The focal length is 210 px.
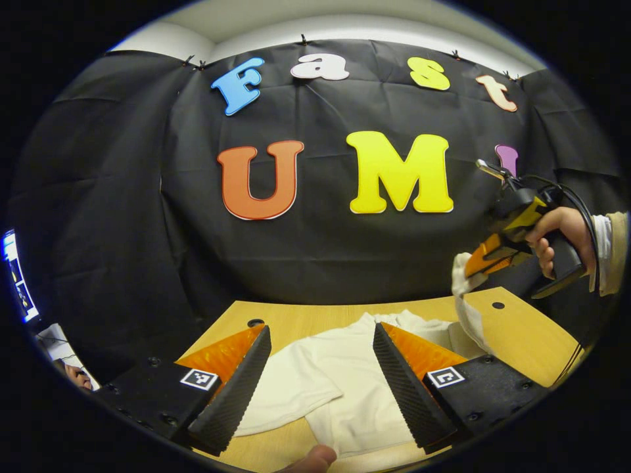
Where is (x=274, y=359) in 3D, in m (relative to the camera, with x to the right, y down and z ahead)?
(-0.098, 0.318, 0.399)

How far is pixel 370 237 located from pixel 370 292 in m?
0.21

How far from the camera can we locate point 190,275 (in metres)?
0.73

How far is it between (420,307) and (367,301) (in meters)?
0.18

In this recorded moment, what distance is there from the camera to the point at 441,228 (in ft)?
1.89

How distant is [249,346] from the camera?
0.11 meters

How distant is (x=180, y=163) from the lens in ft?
2.10

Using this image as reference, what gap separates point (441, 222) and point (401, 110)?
45.2cm

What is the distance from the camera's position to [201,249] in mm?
710

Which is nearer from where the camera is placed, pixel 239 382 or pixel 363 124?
pixel 239 382

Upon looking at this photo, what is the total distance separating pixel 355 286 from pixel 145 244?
2.614 ft

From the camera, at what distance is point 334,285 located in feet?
2.17

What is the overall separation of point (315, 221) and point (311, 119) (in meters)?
0.39

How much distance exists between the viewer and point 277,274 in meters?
0.68

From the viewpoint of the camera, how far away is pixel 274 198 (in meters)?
0.65

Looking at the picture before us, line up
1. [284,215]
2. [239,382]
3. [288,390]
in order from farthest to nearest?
[284,215], [288,390], [239,382]

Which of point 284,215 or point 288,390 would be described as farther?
point 284,215

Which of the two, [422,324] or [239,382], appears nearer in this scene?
[239,382]

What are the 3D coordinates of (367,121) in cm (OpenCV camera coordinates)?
(15.9, -42.2, 56.7)

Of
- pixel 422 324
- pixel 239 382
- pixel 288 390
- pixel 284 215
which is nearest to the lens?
pixel 239 382

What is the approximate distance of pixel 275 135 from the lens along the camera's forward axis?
62.7cm

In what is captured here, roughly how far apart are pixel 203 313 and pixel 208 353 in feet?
2.79

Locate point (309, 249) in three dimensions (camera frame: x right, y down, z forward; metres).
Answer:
(-0.020, 0.048, 0.656)
